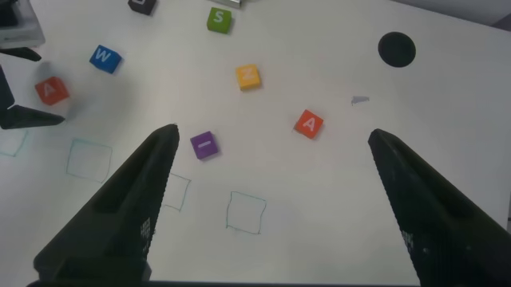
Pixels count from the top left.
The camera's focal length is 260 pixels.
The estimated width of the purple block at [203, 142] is 1.1 in.
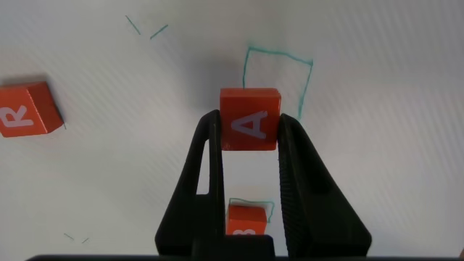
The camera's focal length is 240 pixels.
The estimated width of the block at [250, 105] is 1.1 in.
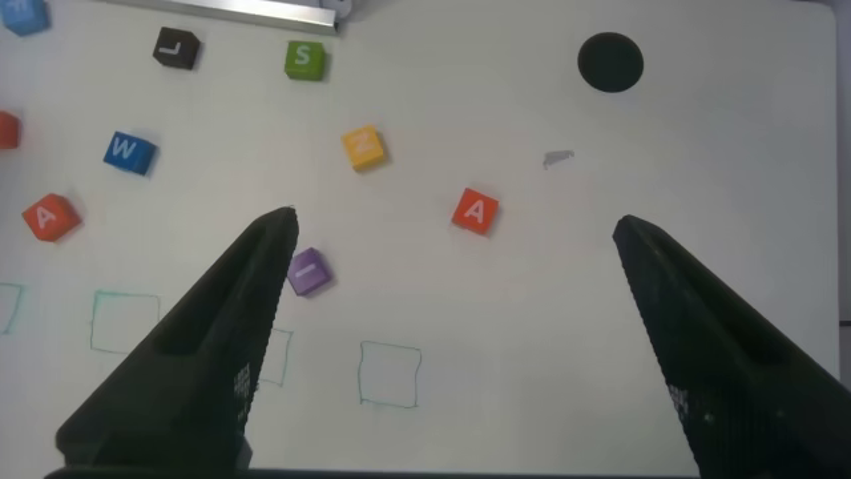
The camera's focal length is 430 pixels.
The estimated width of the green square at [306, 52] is 1.3 in.
